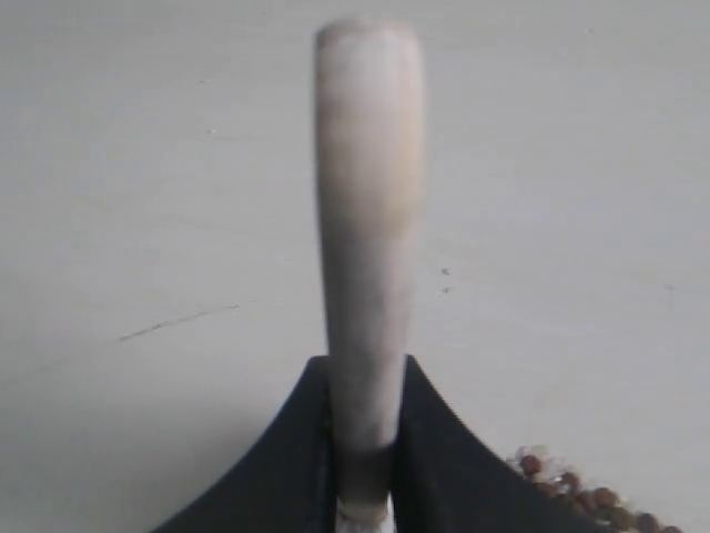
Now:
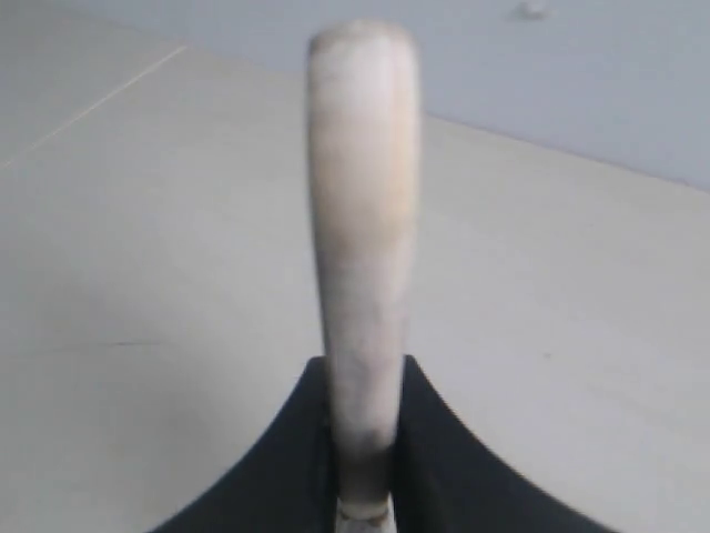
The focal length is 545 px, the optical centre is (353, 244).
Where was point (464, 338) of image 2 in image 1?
[606, 185]
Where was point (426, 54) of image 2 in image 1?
out of view
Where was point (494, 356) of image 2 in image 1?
[656, 194]
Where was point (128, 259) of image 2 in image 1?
[69, 227]
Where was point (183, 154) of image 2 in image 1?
[85, 82]
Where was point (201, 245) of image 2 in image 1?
[179, 181]
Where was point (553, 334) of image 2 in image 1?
[703, 152]
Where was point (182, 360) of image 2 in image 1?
[236, 328]
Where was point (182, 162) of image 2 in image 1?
[88, 92]
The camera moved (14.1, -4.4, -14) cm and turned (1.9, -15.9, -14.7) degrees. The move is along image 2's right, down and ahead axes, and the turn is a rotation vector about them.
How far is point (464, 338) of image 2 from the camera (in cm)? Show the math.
Same point in image 1: (606, 185)
Lens distortion: small
Without the rotation = (606, 185) rotated by (-1.9, 15.9, 14.7) degrees = (828, 294)
Parallax in x = 828 − 464 = 364 px
Pixels from centre = 828 − 353 = 475 px
Depth = (focal length × move right − pixels from centre × move ahead) ÷ parallax = (545 × 14.1 − 475 × (-14)) ÷ 364 = (7684.5 − (-6650)) ÷ 364 = 14334.5 ÷ 364 = 39.4 cm
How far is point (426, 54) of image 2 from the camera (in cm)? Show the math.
Same point in image 1: out of view, so can't triangulate
Estimated depth ≈ 52.0 cm
